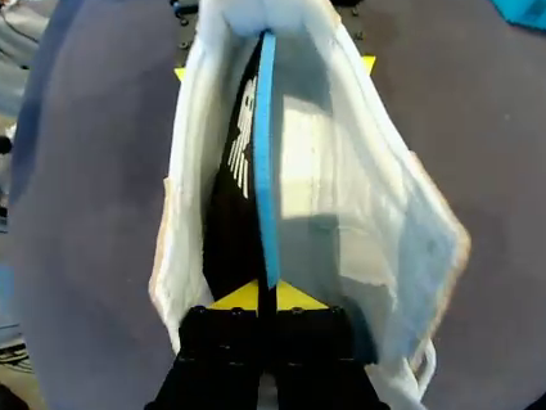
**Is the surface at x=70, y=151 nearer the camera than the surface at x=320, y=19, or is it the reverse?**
The surface at x=320, y=19.

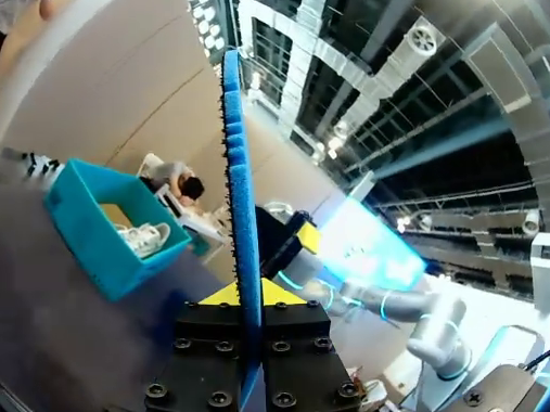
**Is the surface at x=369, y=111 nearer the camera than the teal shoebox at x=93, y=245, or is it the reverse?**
The teal shoebox at x=93, y=245.

